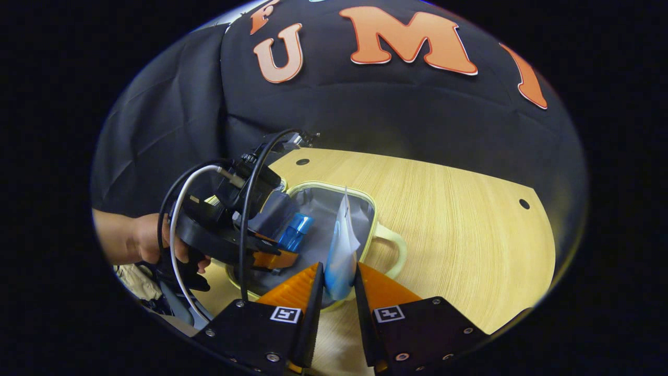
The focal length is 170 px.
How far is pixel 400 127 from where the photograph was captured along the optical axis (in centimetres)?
46.0

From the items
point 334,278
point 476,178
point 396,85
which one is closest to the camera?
point 334,278

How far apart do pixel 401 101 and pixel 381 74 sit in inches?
4.29

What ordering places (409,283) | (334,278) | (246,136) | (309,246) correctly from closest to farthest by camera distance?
(334,278), (409,283), (309,246), (246,136)

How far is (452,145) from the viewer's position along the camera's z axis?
0.42m

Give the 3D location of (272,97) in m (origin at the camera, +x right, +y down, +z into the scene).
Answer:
(-0.259, -0.431, 0.534)

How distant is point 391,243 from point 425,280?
11.4 cm

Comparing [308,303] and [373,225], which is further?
[373,225]

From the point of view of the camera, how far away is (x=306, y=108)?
533 mm

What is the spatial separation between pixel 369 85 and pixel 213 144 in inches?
30.41

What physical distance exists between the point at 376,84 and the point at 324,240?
483mm

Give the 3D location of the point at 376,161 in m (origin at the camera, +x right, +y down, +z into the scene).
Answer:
(0.140, -0.125, 0.576)

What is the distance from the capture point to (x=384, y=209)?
394 millimetres

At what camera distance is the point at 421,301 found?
0.07 metres

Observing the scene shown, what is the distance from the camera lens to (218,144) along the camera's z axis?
679 millimetres

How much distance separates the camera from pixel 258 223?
29.0cm

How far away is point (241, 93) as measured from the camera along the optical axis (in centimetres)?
54.5

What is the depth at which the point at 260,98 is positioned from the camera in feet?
1.80

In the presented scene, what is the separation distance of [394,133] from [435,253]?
1.366 feet

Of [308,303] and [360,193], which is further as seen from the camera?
[360,193]

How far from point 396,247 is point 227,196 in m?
0.31

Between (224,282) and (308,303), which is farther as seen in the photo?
(224,282)

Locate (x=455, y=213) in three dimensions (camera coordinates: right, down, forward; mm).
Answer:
(300, 59, 343)
